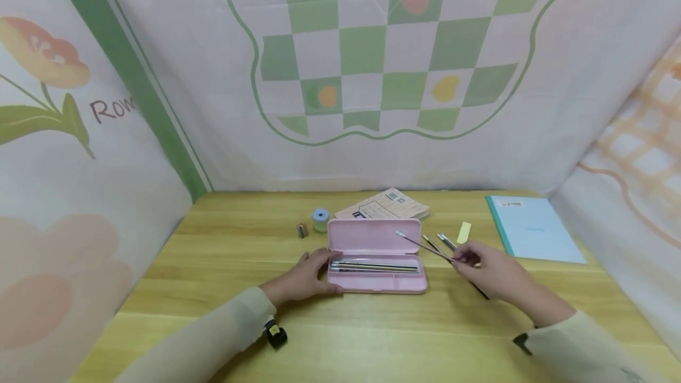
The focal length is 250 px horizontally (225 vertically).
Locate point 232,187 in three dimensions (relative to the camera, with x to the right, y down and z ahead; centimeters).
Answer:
(-29.7, -1.5, 78.8)

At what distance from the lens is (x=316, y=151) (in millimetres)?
666

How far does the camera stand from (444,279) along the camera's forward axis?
53.1 centimetres

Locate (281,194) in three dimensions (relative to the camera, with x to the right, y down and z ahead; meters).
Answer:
(-0.145, 0.010, 0.794)

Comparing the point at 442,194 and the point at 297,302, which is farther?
the point at 442,194

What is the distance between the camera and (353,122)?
0.592m

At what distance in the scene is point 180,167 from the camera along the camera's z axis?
69.9cm

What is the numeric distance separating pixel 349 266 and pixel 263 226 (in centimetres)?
26.2

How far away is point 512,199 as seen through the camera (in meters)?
0.684

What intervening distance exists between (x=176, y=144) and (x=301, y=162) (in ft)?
1.092

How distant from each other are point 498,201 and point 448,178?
0.462 feet

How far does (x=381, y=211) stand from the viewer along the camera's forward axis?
0.681 m

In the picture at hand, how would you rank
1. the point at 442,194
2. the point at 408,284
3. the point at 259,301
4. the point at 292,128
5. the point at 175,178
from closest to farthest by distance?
the point at 259,301
the point at 408,284
the point at 292,128
the point at 175,178
the point at 442,194

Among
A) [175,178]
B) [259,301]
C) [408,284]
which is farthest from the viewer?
[175,178]

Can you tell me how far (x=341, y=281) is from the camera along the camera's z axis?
1.738 ft

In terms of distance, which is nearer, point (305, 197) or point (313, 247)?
point (313, 247)

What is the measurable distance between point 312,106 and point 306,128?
0.204 feet

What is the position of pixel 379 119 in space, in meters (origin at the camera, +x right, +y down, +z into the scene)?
(0.117, -0.184, 0.581)

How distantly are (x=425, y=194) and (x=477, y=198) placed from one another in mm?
136

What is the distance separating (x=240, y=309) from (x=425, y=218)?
48.5 centimetres

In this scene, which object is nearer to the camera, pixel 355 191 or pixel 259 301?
pixel 259 301

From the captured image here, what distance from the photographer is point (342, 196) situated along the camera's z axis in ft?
2.545

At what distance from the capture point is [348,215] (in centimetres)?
69.0
